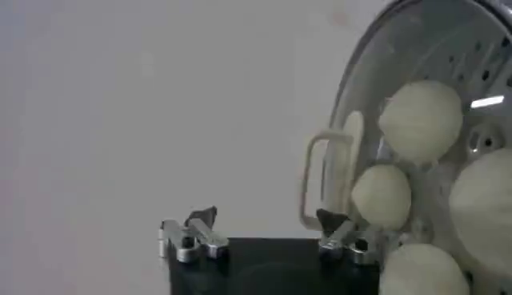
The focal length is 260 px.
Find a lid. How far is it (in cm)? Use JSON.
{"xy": [448, 120], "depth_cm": 22.1}
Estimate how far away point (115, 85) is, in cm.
57.3
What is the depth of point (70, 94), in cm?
56.7
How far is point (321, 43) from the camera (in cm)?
59.1
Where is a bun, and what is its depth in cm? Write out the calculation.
Position in the image: (420, 120)
Edges: (397, 92), (449, 148)
Size in pixels = sqrt((449 - 397)^2 + (148 - 92)^2) = 76 px
True size: about 6.6 cm
Distance from the camera = focal length * true size / size in pixels = 260 * 6.6 / 76 = 22.6 cm
